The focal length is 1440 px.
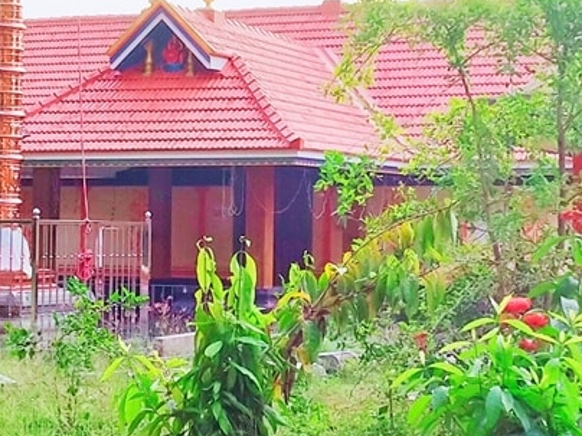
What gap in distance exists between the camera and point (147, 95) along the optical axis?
1879 centimetres

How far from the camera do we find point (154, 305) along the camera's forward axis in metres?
17.3

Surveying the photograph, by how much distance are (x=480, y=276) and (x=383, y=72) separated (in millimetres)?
12417

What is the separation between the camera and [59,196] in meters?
19.0

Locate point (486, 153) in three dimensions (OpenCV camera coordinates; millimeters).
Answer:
(1196, -398, 8852)

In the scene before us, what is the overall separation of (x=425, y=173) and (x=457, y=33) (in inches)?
40.0

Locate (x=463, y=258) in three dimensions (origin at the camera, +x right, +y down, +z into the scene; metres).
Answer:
(1.08, 0.25, 9.08)

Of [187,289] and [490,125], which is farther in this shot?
[187,289]

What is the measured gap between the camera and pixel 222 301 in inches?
242

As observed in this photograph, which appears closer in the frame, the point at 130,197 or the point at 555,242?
the point at 555,242

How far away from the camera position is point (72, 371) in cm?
926

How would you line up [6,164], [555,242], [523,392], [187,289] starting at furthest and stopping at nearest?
1. [187,289]
2. [6,164]
3. [555,242]
4. [523,392]

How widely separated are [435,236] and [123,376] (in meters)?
4.87

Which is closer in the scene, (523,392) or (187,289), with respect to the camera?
(523,392)

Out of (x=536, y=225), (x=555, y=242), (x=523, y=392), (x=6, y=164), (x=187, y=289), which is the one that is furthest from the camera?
(x=187, y=289)

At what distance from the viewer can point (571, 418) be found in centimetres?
545

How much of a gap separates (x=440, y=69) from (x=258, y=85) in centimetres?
345

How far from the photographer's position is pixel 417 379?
6011 mm

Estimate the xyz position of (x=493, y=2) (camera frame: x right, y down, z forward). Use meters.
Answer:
(1.21, -1.29, 8.64)

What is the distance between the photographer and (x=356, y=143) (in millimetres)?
19274

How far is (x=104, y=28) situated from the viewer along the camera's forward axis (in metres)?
23.6

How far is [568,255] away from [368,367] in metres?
2.50

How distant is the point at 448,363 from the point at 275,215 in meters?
12.6
